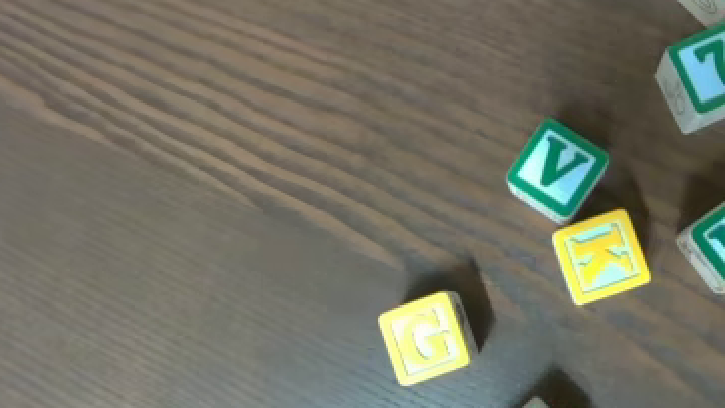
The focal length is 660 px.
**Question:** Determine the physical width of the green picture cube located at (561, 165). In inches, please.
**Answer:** 1.2in

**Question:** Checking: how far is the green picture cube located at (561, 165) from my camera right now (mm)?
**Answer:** 255mm

